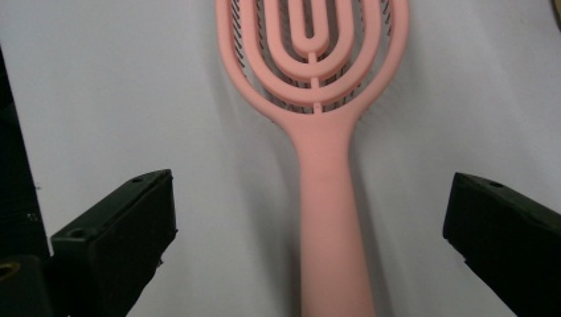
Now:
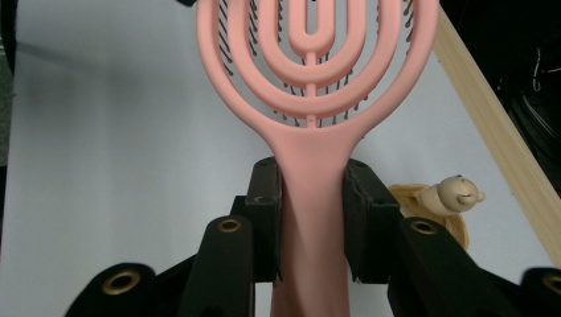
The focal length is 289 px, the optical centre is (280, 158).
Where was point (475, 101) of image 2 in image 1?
out of view
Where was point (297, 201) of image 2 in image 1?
moved
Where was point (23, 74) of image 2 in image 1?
out of view
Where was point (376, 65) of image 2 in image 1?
moved
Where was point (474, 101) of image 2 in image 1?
out of view
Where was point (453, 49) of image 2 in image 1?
out of view
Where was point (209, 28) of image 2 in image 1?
moved
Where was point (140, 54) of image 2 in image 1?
out of view
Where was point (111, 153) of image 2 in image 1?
out of view
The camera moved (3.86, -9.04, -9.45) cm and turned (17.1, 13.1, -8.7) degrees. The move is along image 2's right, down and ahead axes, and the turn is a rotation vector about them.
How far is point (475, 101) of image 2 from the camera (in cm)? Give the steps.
Same point in image 1: out of view, so can't triangulate
Depth by eye ≈ 38.9 cm
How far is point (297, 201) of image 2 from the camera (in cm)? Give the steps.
Same point in image 1: it moved, so can't triangulate
Depth by eye ≈ 8.8 cm
